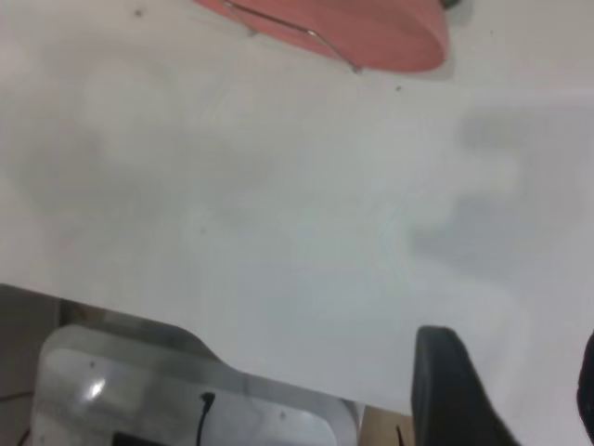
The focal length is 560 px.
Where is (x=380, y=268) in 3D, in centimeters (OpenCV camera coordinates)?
(6.6, 3.0, 42.5)

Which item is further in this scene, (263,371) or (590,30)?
(263,371)

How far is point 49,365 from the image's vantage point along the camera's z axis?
834 mm

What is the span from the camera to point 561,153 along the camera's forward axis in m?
0.39

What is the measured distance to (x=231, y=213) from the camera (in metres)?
0.44

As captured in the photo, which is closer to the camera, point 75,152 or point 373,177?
point 373,177

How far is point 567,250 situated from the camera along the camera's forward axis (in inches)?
15.59

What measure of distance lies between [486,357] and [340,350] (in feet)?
0.35

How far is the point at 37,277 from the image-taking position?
1.603 feet

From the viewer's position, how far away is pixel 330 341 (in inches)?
17.37

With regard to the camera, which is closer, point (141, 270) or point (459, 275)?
point (459, 275)

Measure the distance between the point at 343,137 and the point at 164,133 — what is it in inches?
5.57

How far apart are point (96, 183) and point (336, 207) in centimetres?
19.9

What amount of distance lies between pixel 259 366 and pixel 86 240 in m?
0.18

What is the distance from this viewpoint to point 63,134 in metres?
0.46

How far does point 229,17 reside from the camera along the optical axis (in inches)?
16.37

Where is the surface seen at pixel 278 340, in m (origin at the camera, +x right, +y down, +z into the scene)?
(-0.011, 0.090, 0.450)

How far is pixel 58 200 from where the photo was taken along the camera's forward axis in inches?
18.63

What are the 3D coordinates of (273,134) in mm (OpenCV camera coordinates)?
(-14, -71, 427)

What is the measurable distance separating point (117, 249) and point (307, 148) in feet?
0.59

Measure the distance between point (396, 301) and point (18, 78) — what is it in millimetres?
352
